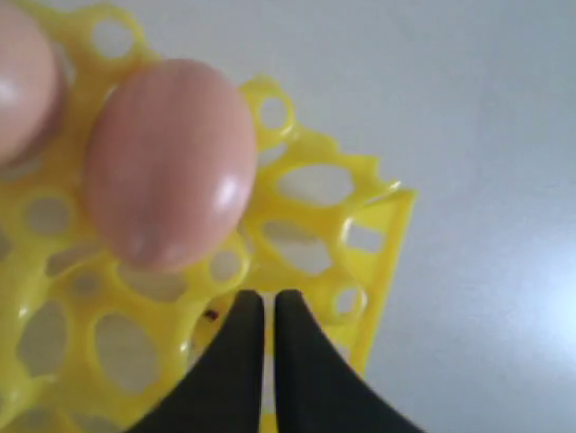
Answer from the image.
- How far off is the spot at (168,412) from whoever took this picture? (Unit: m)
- 0.073 m
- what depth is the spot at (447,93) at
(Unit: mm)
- 249 mm
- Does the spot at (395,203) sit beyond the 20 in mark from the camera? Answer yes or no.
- no
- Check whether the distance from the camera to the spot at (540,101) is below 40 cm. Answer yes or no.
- yes
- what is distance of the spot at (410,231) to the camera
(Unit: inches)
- 9.6 in
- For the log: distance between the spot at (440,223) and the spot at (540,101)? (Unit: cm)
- 9.5 cm
